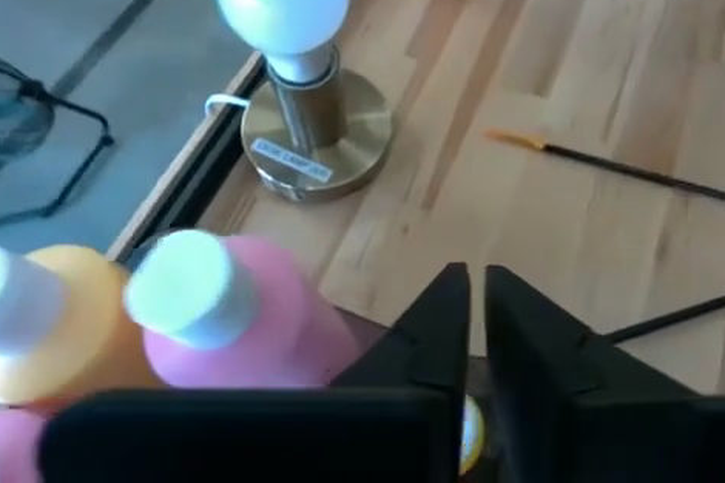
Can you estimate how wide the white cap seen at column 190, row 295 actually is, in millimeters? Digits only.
31

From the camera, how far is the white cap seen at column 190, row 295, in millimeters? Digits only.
123

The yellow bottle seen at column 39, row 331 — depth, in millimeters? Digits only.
140

